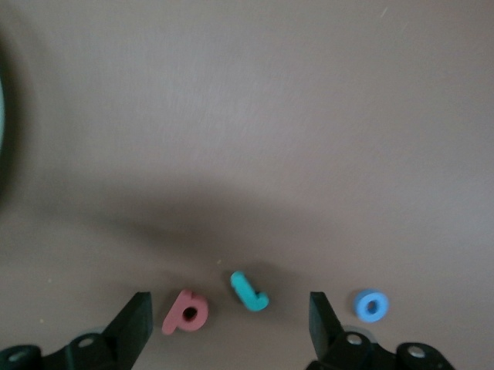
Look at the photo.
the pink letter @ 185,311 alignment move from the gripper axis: 0.036 m to the left; 0.032 m down
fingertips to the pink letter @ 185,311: 0.069 m
